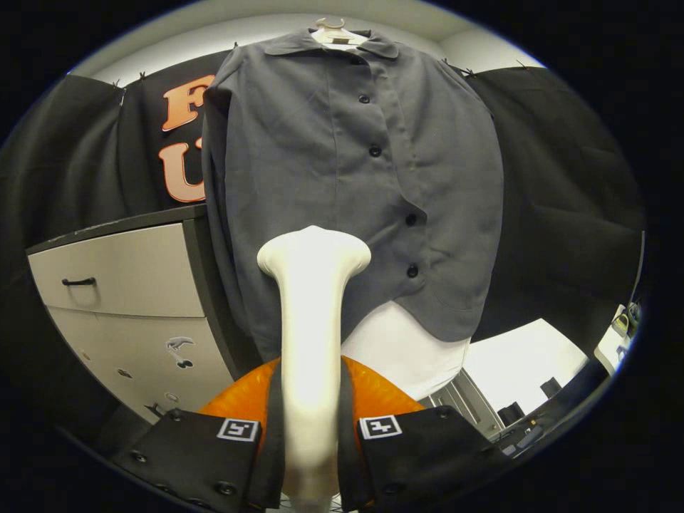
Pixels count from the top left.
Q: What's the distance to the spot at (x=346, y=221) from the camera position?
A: 27.4 cm.
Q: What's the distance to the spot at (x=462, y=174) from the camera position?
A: 28.8 cm.
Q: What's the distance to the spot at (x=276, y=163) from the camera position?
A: 26.0 cm.
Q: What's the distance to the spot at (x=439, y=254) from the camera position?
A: 31.4 cm.
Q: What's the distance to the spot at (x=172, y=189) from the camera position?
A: 79.0 cm.
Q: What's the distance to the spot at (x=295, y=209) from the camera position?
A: 26.9 cm.
